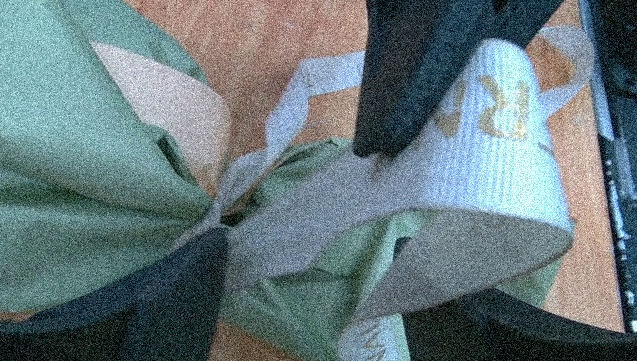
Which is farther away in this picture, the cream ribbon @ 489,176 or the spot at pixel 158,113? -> The spot at pixel 158,113
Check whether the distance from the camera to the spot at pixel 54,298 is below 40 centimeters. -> Yes
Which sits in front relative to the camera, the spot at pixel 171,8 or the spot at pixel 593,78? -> The spot at pixel 171,8
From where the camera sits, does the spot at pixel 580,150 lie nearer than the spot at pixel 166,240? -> No
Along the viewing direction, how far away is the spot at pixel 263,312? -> About 18.4 centimeters
